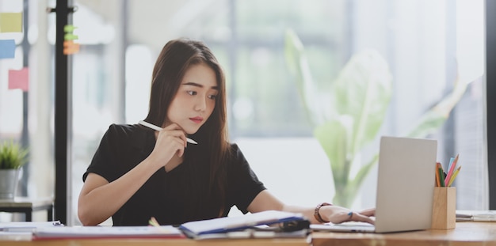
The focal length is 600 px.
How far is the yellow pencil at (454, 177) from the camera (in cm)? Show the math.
Edges: (460, 165), (448, 186)
Real size across the view: about 8.4 cm
Apparent size = sqrt((460 - 448)^2 + (186 - 165)^2) = 24 px
Depth = focal length * real size / apparent size = 600 * 8.4 / 24 = 210.0 cm
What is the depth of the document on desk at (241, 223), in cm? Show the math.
Edges: (182, 232), (300, 213)
Real size across the view: about 34.7 cm
Apparent size = sqrt((300 - 182)^2 + (232 - 213)^2) = 120 px
Depth = focal length * real size / apparent size = 600 * 34.7 / 120 = 173.5 cm
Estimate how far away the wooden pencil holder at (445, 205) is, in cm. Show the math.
Edges: (444, 186), (443, 229)
Real size across the view: about 14.4 cm
Apparent size = sqrt((444 - 443)^2 + (229 - 186)^2) = 43 px
Depth = focal length * real size / apparent size = 600 * 14.4 / 43 = 200.9 cm
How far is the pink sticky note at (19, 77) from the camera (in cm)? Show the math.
Edges: (24, 67), (24, 91)
Real size across the view: about 13.6 cm
Apparent size = 91 - 67 = 24 px
Depth = focal length * real size / apparent size = 600 * 13.6 / 24 = 340.0 cm
